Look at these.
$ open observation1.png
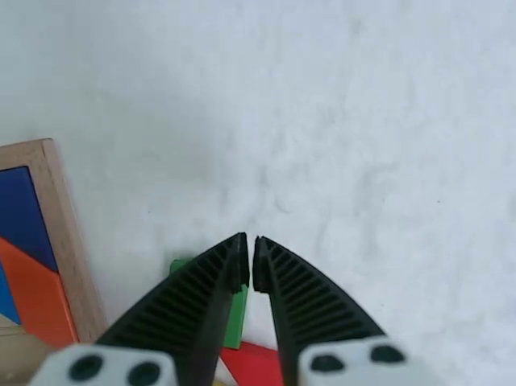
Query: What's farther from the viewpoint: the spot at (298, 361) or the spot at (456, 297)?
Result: The spot at (456, 297).
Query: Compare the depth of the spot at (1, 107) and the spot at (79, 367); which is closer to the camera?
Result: The spot at (79, 367).
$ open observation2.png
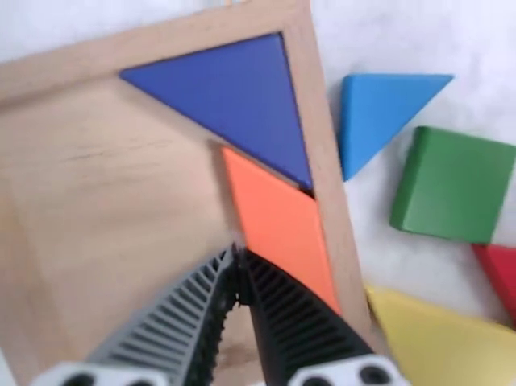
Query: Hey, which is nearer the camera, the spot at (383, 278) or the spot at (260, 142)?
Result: The spot at (260, 142).
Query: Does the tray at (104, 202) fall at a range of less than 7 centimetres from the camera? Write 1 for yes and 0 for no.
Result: 0
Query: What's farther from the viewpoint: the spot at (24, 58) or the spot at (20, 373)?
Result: The spot at (20, 373).
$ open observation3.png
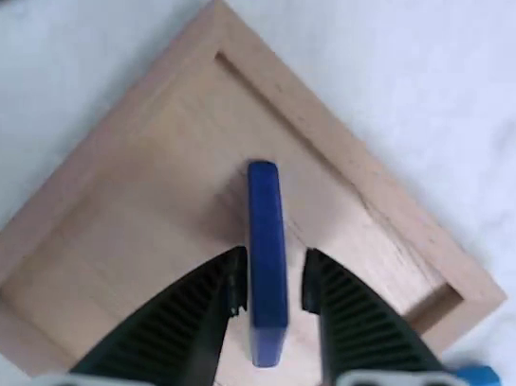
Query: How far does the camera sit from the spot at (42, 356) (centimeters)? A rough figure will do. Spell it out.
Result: Fourteen centimetres.
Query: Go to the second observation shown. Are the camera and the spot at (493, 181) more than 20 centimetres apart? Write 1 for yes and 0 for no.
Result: 0
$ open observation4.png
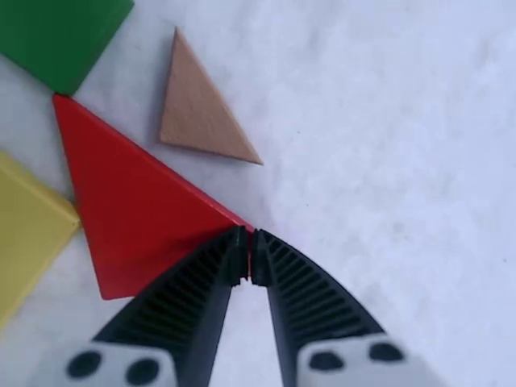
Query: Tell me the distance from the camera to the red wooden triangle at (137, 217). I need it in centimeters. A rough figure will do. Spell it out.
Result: Twelve centimetres.
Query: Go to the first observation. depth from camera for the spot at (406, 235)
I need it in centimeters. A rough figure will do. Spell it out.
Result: Sixteen centimetres.
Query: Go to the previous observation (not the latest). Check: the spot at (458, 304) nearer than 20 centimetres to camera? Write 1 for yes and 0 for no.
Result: 1
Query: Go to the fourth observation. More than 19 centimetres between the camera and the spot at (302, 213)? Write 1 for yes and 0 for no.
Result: 0
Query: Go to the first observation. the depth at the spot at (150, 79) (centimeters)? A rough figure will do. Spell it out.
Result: Fifteen centimetres.
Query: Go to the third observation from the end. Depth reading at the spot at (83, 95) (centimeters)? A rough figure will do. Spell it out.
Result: Eleven centimetres.
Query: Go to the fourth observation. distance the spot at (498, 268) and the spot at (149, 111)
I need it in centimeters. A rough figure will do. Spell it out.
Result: Fourteen centimetres.
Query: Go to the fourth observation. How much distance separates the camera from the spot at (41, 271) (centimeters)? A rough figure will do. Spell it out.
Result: Twelve centimetres.
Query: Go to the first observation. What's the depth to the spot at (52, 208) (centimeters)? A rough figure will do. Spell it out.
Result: Sixteen centimetres.
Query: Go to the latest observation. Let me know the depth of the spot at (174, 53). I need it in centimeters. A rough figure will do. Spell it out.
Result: Eleven centimetres.
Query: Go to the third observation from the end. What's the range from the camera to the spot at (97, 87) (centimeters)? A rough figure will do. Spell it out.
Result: Eleven centimetres.
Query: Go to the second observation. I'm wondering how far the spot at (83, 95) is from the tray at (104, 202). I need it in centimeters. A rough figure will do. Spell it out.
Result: Three centimetres.
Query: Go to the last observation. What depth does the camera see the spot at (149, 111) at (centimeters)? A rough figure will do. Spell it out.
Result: Twelve centimetres.
